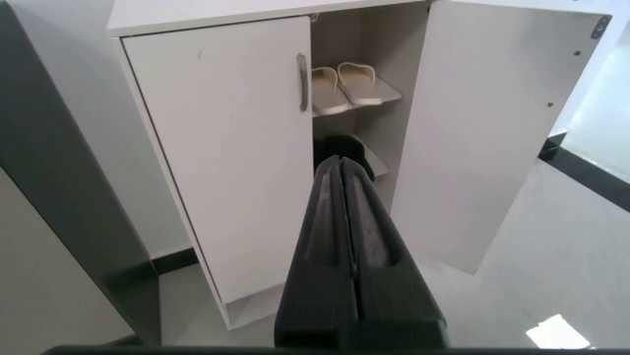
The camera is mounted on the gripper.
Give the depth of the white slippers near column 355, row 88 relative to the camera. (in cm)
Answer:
Roughly 69.7 centimeters from the viewpoint.
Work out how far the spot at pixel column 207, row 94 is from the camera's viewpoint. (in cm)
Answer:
That's 48.2 centimeters.
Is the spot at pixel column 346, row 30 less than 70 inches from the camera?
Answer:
Yes.
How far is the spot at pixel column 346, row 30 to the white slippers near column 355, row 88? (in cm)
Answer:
Straight line: 18.2 centimeters.
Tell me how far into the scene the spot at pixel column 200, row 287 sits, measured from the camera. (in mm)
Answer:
The camera is 955 millimeters from the spot at pixel column 200, row 287.
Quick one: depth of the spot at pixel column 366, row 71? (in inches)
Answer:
Looks like 28.4 inches.
